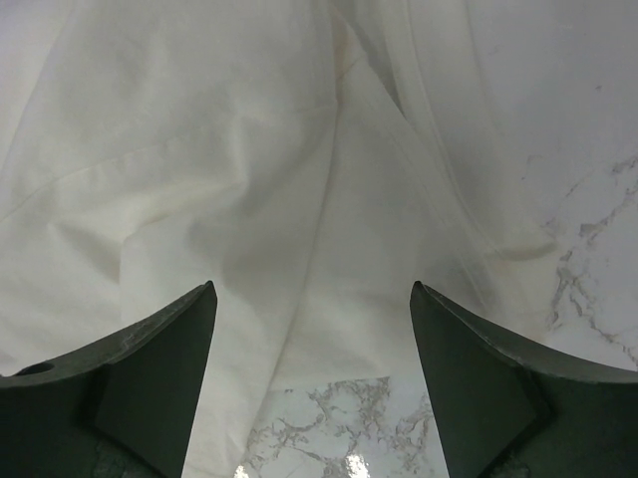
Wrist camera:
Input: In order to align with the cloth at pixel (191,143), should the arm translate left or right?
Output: left
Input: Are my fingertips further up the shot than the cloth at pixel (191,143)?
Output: no
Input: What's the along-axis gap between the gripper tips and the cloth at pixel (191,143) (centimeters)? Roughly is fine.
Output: approx. 6 centimetres
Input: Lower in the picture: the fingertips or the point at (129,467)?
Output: the point at (129,467)
